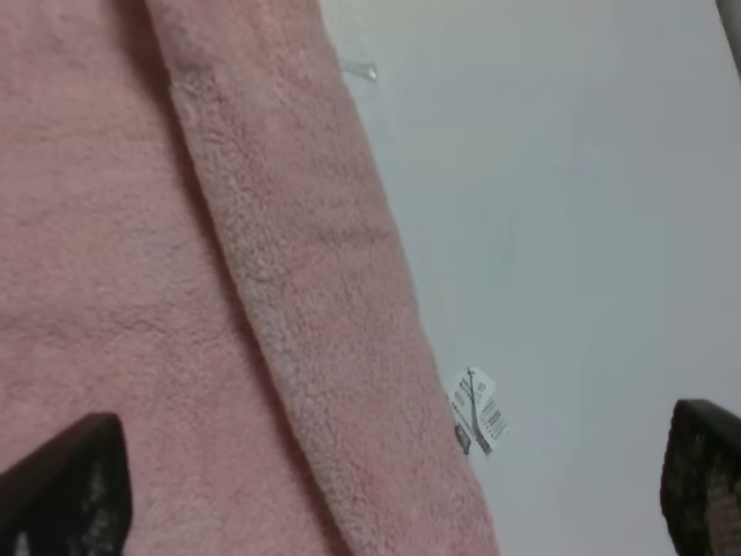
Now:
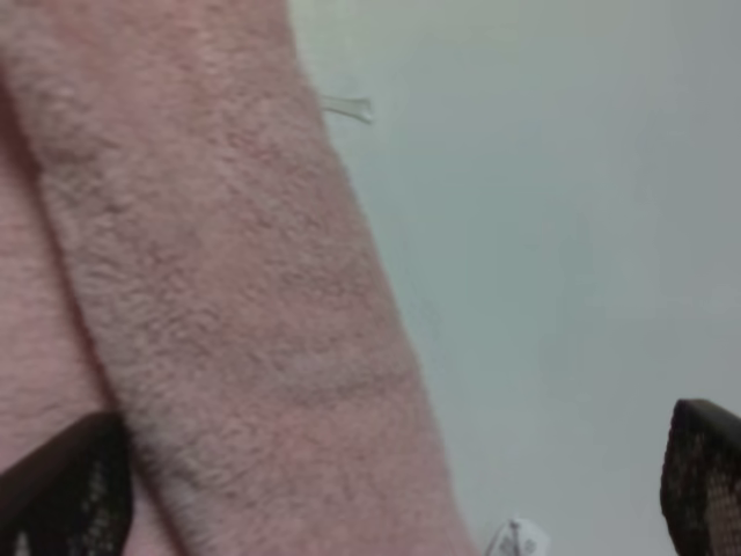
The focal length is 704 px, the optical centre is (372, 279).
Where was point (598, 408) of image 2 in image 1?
[539, 299]
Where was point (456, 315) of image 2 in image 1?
[433, 221]
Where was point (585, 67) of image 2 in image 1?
[540, 50]
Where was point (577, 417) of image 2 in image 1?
[522, 304]
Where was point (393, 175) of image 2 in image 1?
[390, 118]
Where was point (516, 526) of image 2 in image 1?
[472, 373]
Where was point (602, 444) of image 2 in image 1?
[541, 325]
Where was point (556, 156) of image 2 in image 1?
[514, 114]
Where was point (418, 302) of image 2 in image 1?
[406, 209]
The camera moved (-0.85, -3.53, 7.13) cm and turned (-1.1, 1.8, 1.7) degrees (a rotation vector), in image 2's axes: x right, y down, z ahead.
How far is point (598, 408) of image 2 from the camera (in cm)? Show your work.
Same point in image 1: (539, 299)
Lens distortion: small
Corrected for the turn = (539, 299) rotated by (1.1, -1.8, -1.7) degrees = (516, 281)
Shift in y = 281 − 408 = -127 px
Pixels from centre = 281 − 279 = 2 px
Depth = (focal length × move down − pixels from centre × move ahead) / shift = (704 × (-3.53) − 2 × 7.13) / (-127) = (-2485.12 − 14.26) / (-127) = -2499.38 / (-127) = 19.7 cm
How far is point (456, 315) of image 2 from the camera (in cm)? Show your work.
Same point in image 1: (433, 221)
Lens distortion: small
Corrected for the turn = (433, 221) rotated by (1.1, -1.8, -1.7) degrees = (409, 206)
Shift in y = 206 − 315 = -109 px
Pixels from centre = 206 − 279 = -73 px
Depth = (focal length × move down − pixels from centre × move ahead) / shift = (704 × (-3.53) − (-73) × 7.13) / (-109) = (-2485.12 − (-520.49)) / (-109) = -1964.63 / (-109) = 18.0 cm
